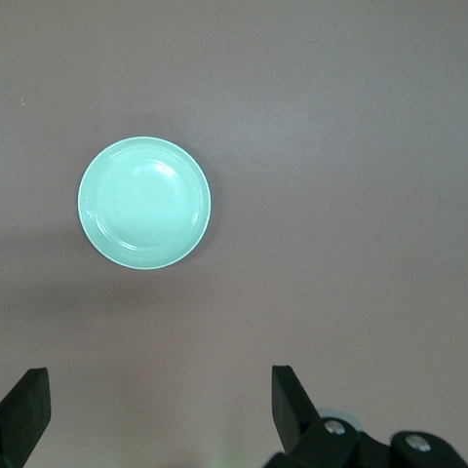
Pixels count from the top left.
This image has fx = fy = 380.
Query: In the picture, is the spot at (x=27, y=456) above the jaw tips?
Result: No.
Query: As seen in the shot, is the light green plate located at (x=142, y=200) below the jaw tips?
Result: No.
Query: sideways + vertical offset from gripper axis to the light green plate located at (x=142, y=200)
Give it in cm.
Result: 5.1 cm left / 6.5 cm up.
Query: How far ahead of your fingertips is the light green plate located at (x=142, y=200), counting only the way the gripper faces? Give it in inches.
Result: About 16.8 in.
